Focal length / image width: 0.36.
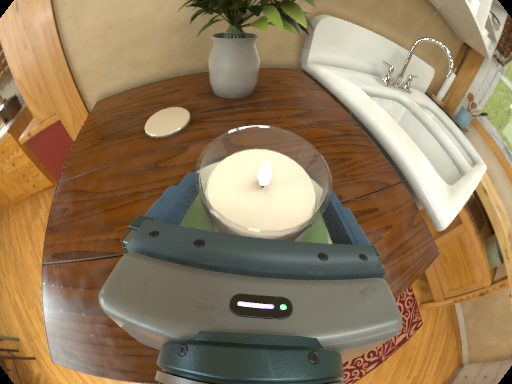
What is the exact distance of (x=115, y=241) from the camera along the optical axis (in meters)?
0.208

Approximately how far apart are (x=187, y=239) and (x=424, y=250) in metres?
0.388

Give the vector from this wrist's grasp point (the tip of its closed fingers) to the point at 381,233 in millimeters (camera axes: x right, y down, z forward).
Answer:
(199, 69, 86)

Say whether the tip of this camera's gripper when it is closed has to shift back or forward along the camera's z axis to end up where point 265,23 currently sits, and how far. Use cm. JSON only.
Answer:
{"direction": "forward", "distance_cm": 3.5}

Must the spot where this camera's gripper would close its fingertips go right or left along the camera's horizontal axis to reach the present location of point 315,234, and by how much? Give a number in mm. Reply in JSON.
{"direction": "right", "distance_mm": 68}

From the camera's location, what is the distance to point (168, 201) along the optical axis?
0.368 ft

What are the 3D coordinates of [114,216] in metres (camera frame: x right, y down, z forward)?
(-0.218, 0.038, 0.228)

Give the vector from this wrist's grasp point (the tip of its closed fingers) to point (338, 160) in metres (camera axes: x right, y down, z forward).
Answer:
(0.152, -0.058, 0.162)

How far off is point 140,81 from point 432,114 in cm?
142.0

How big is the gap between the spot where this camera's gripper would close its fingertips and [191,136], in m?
0.232

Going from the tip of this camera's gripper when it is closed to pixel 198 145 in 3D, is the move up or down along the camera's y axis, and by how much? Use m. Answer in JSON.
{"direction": "up", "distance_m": 0.082}

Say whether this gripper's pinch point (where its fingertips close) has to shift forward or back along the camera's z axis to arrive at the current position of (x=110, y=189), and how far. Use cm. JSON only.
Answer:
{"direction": "forward", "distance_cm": 8.8}

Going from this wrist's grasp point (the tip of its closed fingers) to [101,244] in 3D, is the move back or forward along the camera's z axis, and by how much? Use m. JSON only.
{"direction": "forward", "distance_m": 0.037}

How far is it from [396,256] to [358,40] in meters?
0.731

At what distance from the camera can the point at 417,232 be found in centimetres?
25.3

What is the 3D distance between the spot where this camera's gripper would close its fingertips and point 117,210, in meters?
0.233

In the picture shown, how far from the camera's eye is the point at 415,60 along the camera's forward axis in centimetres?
53.5

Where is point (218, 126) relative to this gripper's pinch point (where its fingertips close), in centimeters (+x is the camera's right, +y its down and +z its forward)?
(-7.8, -12.8, 18.5)

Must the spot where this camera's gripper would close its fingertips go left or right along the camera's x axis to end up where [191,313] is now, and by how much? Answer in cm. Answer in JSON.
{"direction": "left", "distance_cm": 2.3}

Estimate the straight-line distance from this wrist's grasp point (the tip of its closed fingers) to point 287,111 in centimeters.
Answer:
30.6
